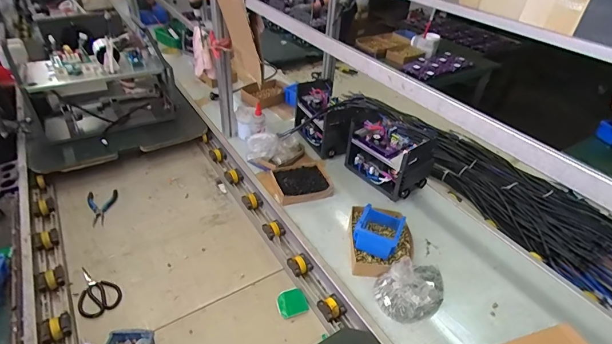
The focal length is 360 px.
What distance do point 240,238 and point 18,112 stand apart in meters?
1.06

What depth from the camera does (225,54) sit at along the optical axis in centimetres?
113.4

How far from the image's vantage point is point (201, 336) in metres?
0.85

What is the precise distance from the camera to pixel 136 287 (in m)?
0.92

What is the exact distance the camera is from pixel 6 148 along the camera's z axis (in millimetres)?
1227

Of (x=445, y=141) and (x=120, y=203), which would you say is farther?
(x=445, y=141)

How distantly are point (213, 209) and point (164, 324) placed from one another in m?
0.40

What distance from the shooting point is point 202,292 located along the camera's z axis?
93.1 centimetres

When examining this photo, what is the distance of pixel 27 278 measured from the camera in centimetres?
82.7

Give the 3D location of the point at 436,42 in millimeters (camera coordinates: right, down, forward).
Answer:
(825, -821, 2266)

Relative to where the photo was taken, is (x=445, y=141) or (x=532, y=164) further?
(x=445, y=141)

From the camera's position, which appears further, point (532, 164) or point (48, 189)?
point (48, 189)

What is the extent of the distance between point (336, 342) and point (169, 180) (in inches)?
32.06

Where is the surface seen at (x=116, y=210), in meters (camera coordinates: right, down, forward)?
(-0.601, 0.123, 1.136)

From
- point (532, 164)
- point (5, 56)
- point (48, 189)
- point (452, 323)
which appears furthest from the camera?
point (48, 189)

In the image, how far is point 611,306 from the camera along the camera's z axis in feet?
3.16

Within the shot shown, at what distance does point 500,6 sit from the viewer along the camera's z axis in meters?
0.89

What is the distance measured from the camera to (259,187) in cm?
119.2

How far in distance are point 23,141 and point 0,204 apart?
337 millimetres

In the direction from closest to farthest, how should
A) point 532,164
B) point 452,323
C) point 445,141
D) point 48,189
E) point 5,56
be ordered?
1. point 532,164
2. point 452,323
3. point 5,56
4. point 48,189
5. point 445,141

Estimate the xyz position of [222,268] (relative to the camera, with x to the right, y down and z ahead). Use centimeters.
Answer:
(-23.1, 26.9, 99.1)

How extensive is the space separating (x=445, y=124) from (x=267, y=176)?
1.07 meters

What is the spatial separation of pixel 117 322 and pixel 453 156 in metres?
1.32
